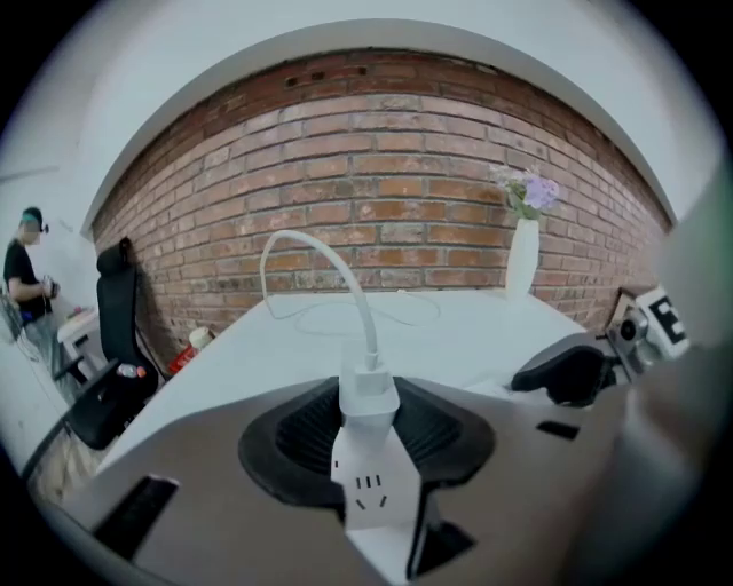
lens-to-charger @ (370, 394) distance = 90 millimetres
pixel (431, 248) distance to camera = 432 millimetres
pixel (397, 259) distance from viewpoint = 447 millimetres
distance pixel (407, 300) to the charger @ (370, 394) = 347 millimetres
